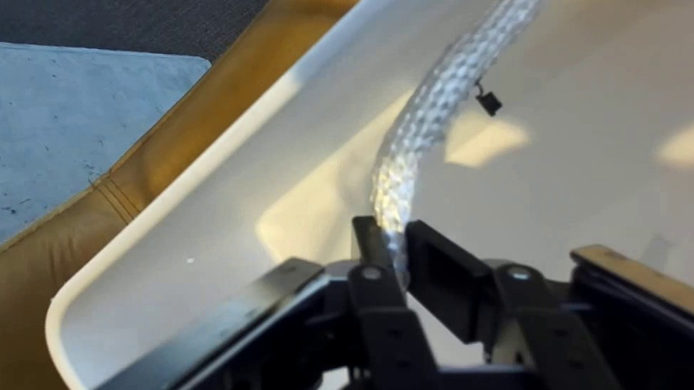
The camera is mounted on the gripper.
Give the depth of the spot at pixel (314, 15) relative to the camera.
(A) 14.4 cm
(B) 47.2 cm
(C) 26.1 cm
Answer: (C) 26.1 cm
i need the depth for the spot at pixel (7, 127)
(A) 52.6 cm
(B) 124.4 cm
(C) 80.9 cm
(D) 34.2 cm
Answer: (A) 52.6 cm
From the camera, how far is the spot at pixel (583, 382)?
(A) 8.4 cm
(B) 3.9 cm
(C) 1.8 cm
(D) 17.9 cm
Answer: (A) 8.4 cm
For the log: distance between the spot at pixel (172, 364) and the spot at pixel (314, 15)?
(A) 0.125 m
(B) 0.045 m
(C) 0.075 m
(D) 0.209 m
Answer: (D) 0.209 m
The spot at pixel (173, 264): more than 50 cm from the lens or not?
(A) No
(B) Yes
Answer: (A) No
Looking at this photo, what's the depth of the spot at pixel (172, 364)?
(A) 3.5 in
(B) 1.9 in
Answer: (A) 3.5 in
